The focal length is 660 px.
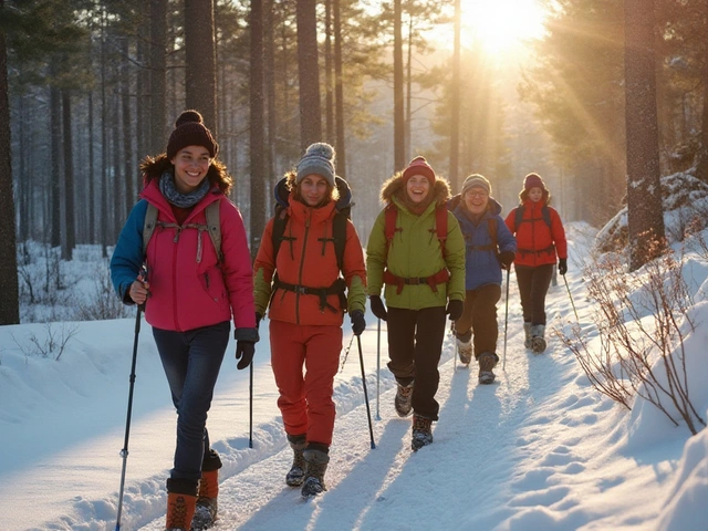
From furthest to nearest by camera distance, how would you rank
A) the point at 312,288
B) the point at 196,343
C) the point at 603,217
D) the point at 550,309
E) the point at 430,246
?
the point at 603,217, the point at 550,309, the point at 430,246, the point at 312,288, the point at 196,343

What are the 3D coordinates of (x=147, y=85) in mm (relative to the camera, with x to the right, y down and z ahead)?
(-8581, -7476, 27344)

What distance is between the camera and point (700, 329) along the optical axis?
13.7 feet

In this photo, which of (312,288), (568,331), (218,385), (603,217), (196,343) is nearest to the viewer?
(196,343)

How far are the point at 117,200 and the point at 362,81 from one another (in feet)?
54.3

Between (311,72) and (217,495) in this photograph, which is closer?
(217,495)

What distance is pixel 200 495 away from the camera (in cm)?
420

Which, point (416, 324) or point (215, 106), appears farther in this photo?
point (215, 106)

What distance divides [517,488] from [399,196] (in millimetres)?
2852

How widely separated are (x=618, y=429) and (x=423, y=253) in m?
2.21

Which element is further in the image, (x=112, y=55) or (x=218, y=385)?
(x=112, y=55)

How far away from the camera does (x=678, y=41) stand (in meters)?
17.2

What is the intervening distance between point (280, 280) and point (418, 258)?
4.94 ft

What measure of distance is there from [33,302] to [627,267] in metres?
14.0

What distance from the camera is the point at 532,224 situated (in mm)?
9703

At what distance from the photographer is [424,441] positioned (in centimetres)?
560

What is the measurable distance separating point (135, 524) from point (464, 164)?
3396 cm

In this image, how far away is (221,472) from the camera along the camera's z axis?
502cm

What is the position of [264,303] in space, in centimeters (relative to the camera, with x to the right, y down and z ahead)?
(-68, 29, 502)

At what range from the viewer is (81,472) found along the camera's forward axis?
15.3ft

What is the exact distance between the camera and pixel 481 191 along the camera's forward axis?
26.8 feet

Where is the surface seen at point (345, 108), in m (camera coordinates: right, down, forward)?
(-0.41, -7.69, 32.28)

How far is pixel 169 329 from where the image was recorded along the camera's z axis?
3.89 meters
